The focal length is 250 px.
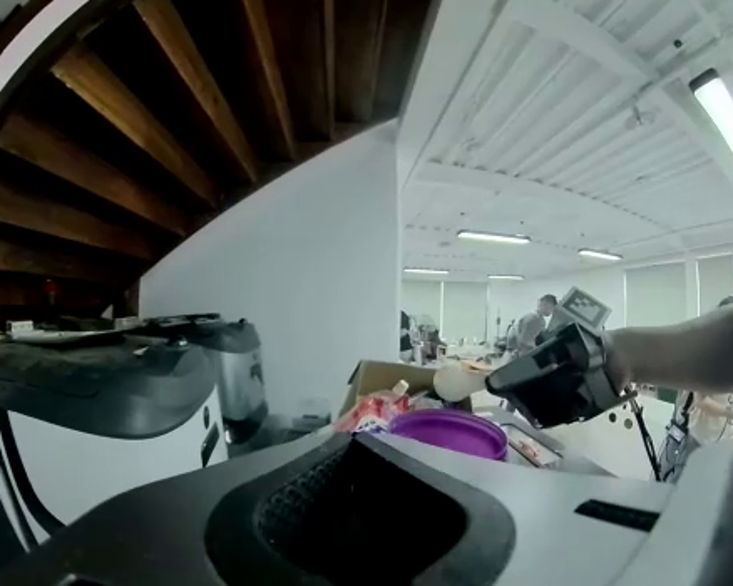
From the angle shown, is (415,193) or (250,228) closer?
(250,228)

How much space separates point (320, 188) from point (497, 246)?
12.183ft

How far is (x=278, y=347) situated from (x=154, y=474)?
47.74 inches

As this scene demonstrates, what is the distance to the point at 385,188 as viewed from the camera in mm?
1619

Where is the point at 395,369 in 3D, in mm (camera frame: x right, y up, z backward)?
(136, -348, -1128)

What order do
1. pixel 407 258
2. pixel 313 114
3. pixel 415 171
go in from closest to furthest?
pixel 313 114
pixel 415 171
pixel 407 258

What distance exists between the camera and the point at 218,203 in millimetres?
1393

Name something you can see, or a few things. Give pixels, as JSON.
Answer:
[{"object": "ceiling lamps", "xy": [728, 121]}]

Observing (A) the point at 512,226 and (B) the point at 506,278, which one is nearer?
(A) the point at 512,226

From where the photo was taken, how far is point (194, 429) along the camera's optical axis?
1.322ft

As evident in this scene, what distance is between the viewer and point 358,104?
135.6 centimetres

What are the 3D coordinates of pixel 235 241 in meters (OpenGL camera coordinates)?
(-0.807, 0.325, -1.442)

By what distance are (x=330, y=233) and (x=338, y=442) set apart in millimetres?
1526

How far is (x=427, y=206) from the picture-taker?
3230 millimetres

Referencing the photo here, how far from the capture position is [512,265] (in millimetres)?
4509

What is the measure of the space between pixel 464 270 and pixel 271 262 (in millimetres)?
3763

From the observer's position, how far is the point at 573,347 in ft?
0.837

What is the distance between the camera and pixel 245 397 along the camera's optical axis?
100.1 centimetres
